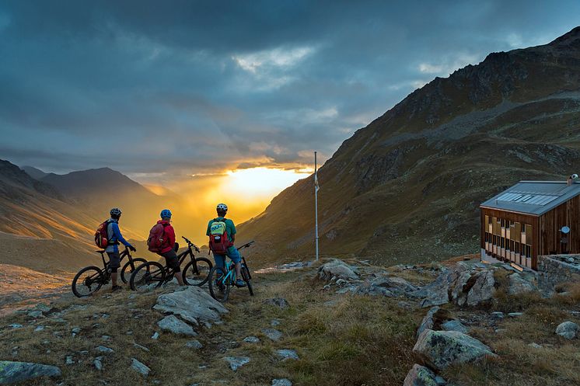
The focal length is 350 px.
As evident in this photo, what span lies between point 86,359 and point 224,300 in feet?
19.7

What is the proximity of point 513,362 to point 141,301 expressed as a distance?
979cm

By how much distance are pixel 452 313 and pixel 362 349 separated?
146 inches

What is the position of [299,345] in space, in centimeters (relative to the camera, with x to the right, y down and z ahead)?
(26, 414, 943)

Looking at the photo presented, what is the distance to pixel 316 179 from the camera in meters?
36.5

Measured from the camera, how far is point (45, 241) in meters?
58.7

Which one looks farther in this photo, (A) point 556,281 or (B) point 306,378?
(A) point 556,281

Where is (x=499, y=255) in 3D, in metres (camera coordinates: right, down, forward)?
(19.71, 5.85, 32.66)

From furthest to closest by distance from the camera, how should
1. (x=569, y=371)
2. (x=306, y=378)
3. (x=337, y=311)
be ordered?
(x=337, y=311), (x=306, y=378), (x=569, y=371)

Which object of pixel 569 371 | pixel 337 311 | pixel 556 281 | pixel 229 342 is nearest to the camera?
pixel 569 371

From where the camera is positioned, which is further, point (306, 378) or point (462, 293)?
point (462, 293)

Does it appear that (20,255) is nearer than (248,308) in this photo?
No

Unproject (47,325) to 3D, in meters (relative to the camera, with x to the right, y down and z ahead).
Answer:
(-6.21, 3.41, 8.90)

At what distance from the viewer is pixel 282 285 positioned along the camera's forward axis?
18.4 meters

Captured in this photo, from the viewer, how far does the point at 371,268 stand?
86.3 feet

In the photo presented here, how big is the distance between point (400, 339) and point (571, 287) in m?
7.04

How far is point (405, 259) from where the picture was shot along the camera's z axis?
47719 millimetres

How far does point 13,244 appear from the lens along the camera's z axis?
5038 cm

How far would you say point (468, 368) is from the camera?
21.0 ft

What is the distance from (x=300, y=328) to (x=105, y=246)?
8.49 meters

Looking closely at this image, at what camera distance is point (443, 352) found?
682cm

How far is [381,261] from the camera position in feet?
164

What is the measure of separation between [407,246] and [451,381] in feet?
166
